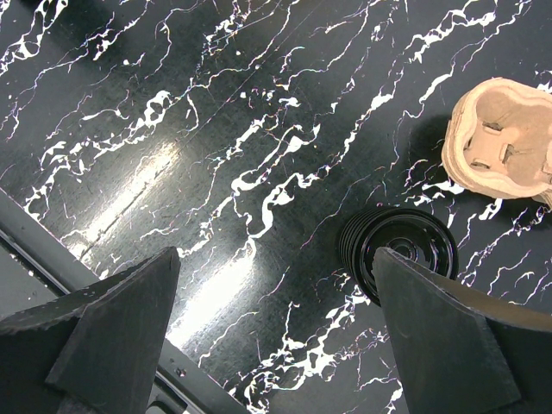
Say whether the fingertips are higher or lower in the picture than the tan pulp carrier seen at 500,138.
lower
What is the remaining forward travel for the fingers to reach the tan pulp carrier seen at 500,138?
8.2 inches
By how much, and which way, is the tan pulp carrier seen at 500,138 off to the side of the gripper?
right 9.5 inches
